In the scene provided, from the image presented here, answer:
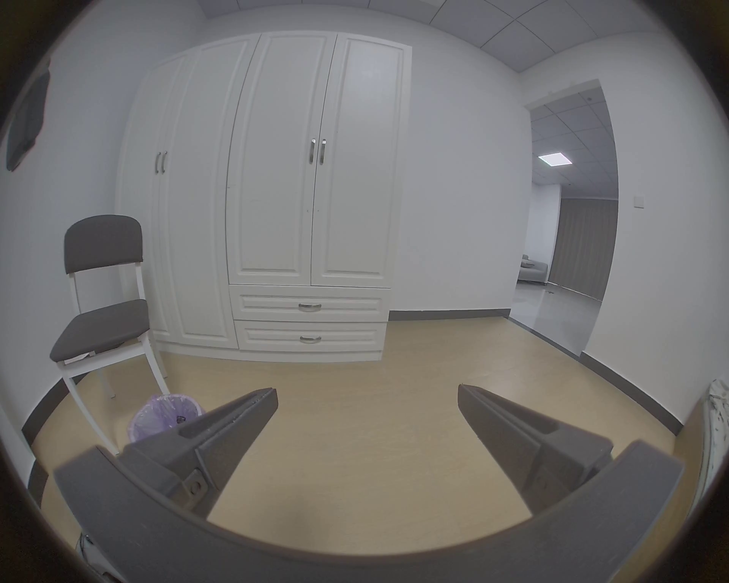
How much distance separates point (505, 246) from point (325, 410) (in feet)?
6.75

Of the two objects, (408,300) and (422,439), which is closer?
(422,439)

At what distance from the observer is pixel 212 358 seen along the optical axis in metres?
0.93

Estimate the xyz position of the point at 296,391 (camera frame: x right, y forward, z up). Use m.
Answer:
(-0.314, 0.826, -0.458)

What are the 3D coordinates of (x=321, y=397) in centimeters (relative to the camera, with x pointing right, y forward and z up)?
(-19.0, 80.9, -47.3)

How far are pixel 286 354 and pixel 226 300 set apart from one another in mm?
418

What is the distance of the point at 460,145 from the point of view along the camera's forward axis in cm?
131.3

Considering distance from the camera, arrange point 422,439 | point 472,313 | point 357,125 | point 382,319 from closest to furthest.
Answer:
point 422,439
point 357,125
point 382,319
point 472,313

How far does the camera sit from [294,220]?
2.641ft

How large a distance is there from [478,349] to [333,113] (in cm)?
165.6

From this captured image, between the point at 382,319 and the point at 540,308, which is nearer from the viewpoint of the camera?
the point at 382,319

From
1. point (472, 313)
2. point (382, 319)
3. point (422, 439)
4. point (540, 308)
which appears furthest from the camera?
point (540, 308)

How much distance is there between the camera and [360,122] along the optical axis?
0.71 metres

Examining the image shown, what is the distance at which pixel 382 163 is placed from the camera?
0.79 metres

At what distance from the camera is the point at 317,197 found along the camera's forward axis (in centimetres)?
79.3

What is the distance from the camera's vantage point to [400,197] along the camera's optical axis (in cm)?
85.1

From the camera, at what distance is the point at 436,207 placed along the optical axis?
4.756ft

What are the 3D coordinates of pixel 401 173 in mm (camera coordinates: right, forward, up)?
(169, 815, 545)

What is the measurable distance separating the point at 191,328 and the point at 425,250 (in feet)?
5.50

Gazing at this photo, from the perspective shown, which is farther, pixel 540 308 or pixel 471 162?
pixel 540 308

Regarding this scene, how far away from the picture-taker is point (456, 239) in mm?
1562

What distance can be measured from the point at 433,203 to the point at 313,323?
4.146ft

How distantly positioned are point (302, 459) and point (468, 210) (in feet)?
6.36
